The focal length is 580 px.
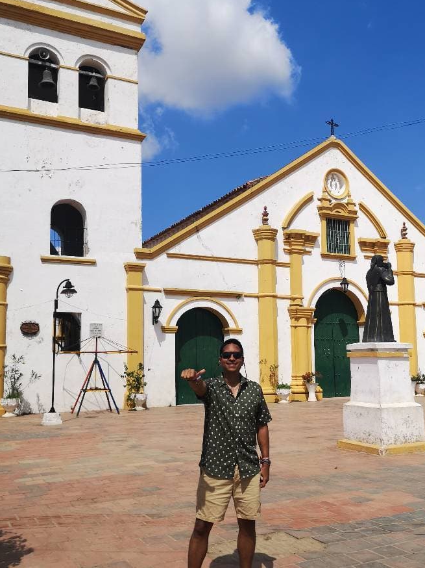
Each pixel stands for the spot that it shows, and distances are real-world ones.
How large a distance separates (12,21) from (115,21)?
10.6ft

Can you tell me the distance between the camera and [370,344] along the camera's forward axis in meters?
9.75

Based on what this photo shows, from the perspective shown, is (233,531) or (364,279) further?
(364,279)

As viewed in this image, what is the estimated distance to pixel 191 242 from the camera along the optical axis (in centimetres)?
1862

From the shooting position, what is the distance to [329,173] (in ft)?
70.4

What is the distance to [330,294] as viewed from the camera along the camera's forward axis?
2098 cm

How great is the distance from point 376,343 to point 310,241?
11.0 metres

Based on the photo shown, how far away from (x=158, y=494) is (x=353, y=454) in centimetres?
384

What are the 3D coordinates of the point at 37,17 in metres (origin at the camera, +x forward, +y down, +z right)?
(17.31, -7.76, -5.09)

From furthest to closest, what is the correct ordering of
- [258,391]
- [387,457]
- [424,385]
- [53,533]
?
[424,385] → [387,457] → [53,533] → [258,391]

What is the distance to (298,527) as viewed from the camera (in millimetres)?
5427

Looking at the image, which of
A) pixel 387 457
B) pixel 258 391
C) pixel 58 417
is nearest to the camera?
pixel 258 391

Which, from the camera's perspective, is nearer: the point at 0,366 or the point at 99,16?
the point at 0,366

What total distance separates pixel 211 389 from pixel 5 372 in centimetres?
1271

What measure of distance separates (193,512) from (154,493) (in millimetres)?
909

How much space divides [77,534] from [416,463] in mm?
5289

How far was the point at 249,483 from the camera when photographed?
393cm

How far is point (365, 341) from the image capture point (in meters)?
10.1

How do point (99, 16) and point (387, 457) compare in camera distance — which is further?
point (99, 16)

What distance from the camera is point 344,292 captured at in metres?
21.2

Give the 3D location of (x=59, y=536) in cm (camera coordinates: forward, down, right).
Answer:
(525, 226, -137)

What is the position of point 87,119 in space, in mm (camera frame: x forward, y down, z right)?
(17981, -4990, -3791)

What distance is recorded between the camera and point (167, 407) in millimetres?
17472
